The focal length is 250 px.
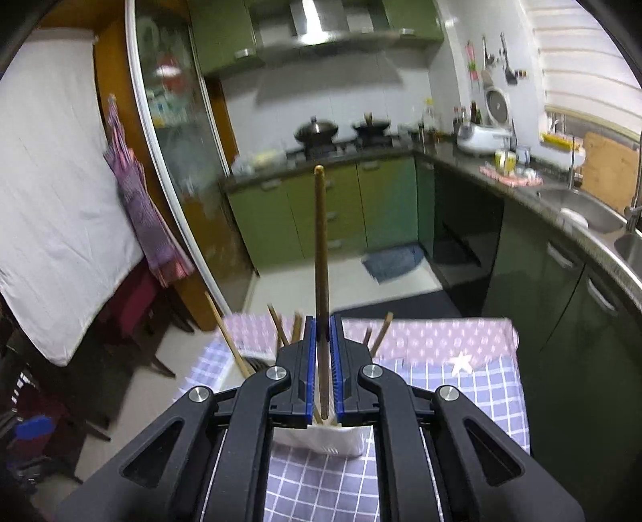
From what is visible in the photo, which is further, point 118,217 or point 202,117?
point 202,117

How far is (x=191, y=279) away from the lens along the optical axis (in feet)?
4.209

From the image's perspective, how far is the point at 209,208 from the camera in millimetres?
1363

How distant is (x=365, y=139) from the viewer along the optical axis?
1.603m

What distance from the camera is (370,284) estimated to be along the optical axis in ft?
5.485

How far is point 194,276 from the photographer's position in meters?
1.271

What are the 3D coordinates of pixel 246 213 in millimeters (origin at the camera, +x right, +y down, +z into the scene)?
(-501, -359, 1643)

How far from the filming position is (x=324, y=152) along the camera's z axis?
5.243ft

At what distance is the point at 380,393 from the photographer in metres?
0.070

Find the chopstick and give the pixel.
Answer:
(321,241)

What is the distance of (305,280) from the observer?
184.2cm

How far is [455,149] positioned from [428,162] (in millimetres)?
218

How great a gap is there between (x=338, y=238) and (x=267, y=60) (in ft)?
4.803

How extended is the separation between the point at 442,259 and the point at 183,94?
1927mm

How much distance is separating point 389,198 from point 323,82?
3.616 feet

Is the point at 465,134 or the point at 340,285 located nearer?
the point at 465,134

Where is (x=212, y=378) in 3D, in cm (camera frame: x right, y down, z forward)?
(-20.6, 21.8, 41.0)

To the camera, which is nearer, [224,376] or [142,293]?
[224,376]
